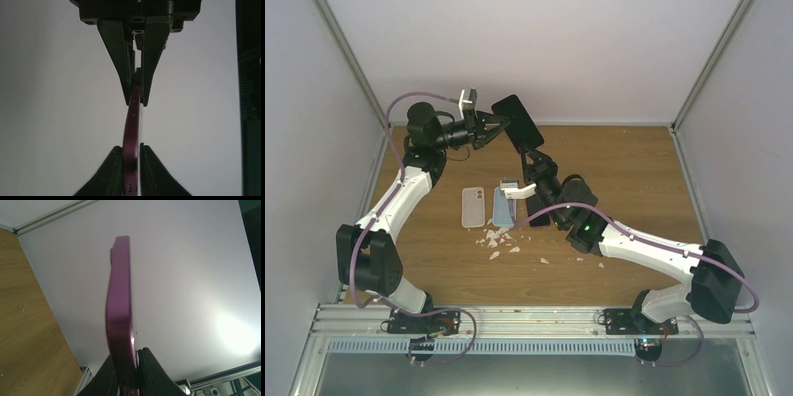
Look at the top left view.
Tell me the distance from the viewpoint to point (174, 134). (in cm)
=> ~58.3 centimeters.
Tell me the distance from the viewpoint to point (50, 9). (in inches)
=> ~20.4 inches.
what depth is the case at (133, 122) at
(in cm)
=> ~9.9 centimeters.
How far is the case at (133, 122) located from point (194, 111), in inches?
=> ~22.0 inches.
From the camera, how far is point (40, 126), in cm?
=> ~49.7 centimeters.
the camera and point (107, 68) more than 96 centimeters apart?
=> No.
